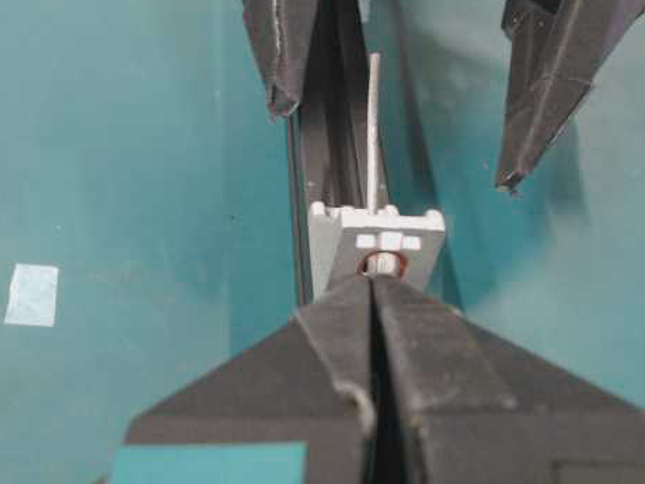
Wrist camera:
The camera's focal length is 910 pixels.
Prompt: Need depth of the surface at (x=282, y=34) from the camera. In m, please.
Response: about 0.189 m

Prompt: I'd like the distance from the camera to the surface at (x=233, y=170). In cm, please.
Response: about 25.4 cm

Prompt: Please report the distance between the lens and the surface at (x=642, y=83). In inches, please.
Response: about 12.5 in

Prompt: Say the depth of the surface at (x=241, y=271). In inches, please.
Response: about 9.1 in

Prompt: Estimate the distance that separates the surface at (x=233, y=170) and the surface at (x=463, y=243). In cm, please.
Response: about 6.7 cm

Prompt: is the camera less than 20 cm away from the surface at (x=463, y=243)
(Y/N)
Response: N

